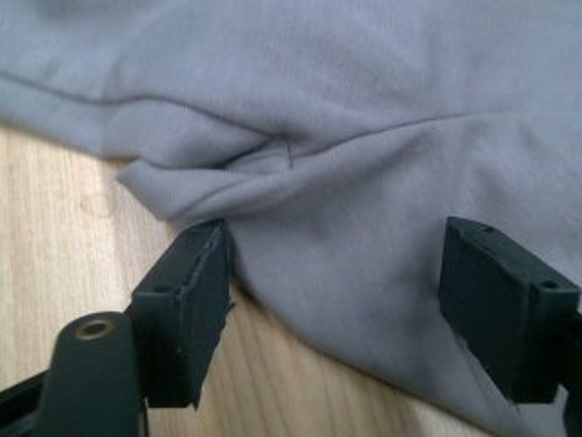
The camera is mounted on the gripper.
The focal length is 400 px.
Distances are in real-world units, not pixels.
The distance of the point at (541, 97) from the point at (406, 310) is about 9.3 cm.
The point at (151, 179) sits 9.7 cm from the camera.
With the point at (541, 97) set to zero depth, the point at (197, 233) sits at -4.2 cm.
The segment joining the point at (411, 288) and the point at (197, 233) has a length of 5.2 cm.
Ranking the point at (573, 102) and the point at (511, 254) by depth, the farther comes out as the point at (573, 102).
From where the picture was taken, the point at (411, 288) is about 9.3 cm away.
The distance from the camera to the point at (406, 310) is 9.2 cm.
